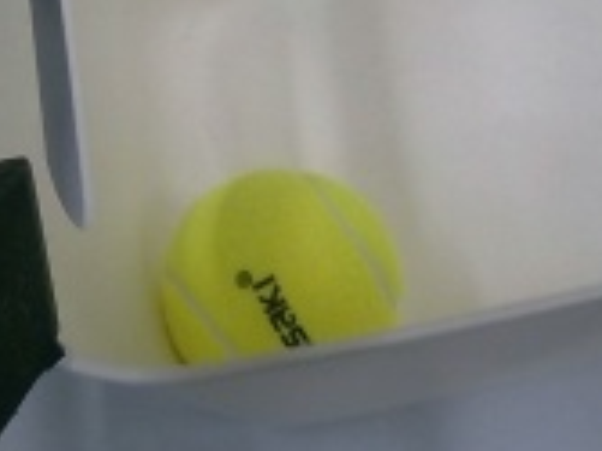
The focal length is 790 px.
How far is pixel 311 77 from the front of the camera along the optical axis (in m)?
0.289

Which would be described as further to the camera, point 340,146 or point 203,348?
point 340,146

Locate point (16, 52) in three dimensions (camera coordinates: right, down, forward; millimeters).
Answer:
(-57, -35, 165)

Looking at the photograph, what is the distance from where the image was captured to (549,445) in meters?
0.241

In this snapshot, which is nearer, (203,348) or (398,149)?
(203,348)

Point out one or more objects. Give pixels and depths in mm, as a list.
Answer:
- yellow tennis ball (282,265): 212 mm

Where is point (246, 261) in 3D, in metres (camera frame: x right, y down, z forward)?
(-0.014, 0.010, 0.214)

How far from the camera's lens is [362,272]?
21.3cm

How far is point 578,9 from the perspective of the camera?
28.6cm

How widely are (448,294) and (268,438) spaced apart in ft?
0.243

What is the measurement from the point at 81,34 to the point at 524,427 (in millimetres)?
176

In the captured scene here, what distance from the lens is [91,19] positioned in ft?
0.755

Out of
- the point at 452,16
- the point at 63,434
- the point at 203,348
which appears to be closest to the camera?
the point at 203,348

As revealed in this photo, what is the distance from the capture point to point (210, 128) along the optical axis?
11.22 inches

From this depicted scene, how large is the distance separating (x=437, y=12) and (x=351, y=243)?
0.121 meters

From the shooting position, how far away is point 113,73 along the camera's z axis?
9.41 inches

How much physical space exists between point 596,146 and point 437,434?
114mm

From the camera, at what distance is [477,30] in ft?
0.946
